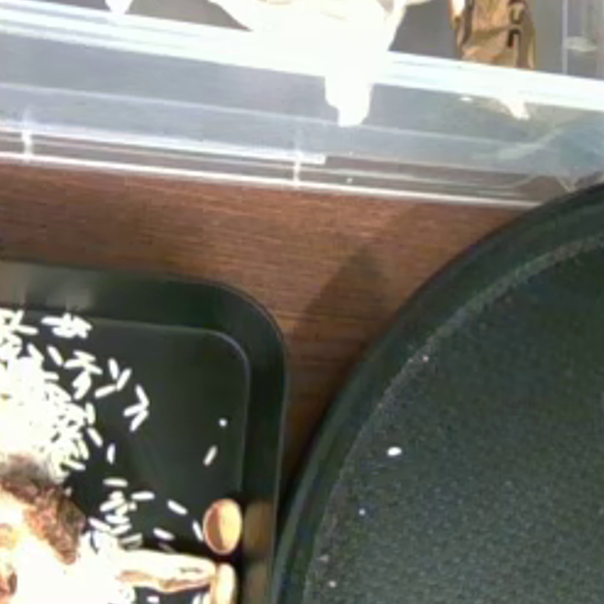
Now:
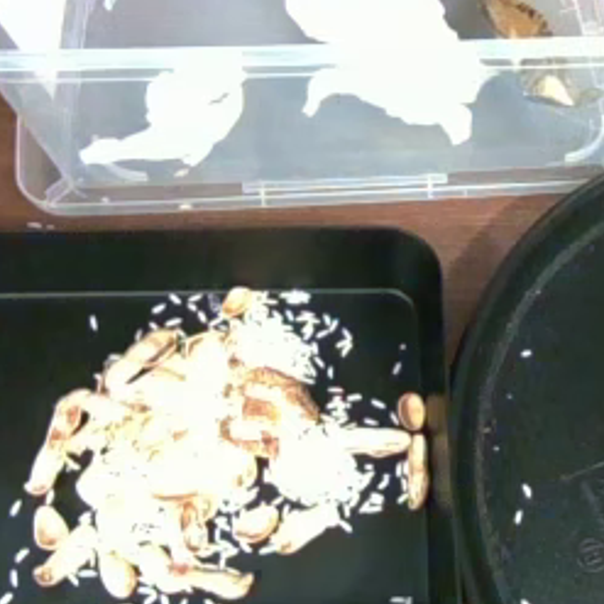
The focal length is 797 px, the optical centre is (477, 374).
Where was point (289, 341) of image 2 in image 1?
[51, 398]
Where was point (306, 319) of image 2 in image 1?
[82, 364]
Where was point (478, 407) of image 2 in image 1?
[317, 524]
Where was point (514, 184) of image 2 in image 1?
[420, 181]
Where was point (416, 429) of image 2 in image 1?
[226, 553]
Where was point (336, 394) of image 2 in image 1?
[116, 490]
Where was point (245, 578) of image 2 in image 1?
out of view
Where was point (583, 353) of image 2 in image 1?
[468, 455]
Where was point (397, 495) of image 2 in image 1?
out of view
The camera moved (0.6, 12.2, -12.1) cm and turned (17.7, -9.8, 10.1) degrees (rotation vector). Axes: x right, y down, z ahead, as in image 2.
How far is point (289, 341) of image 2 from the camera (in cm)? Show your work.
Match in image 1: (51, 398)
Lens distortion: small
Without the rotation = (51, 398) rotated by (-17.7, 9.8, -10.1) degrees = (222, 708)
Shift in y = 708 - 341 = 367 px
Pixels from centre = 708 - 374 = 334 px
Depth = (focal length * move down - pixels from centre * move ahead) / shift = (797 * 12.2 - 334 * (-12.1)) / 367 = (9723.4 - (-4041.4)) / 367 = 13764.8 / 367 = 37.5 cm
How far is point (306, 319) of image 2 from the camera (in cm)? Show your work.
Match in image 1: (82, 364)
Lens distortion: small
Without the rotation = (82, 364) rotated by (-17.7, 9.8, -10.1) degrees = (249, 667)
Shift in y = 667 - 319 = 348 px
Pixels from centre = 667 - 374 = 293 px
Depth = (focal length * move down - pixels from centre * move ahead) / shift = (797 * 12.2 - 293 * (-12.1)) / 348 = (9723.4 - (-3545.3)) / 348 = 13268.7 / 348 = 38.1 cm
